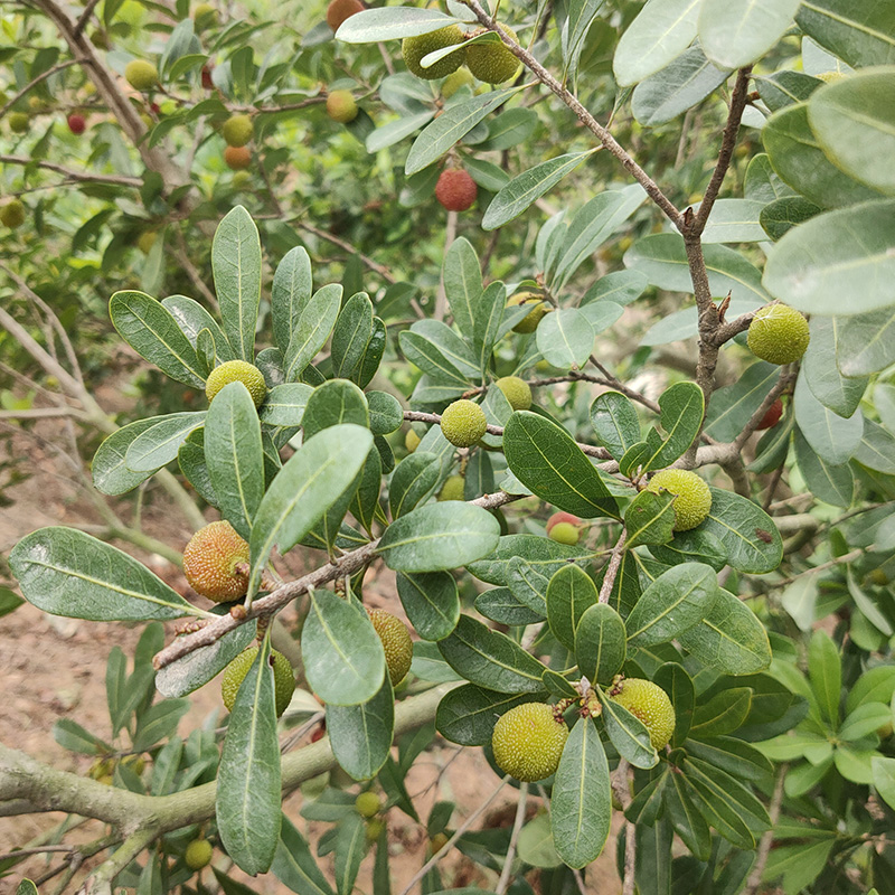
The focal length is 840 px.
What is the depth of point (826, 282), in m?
0.156
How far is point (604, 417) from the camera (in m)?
0.248
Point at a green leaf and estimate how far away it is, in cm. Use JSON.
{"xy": [251, 772], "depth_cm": 19.5}
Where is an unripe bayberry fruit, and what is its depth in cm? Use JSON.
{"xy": [216, 563], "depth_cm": 21.1}
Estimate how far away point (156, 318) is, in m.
0.238
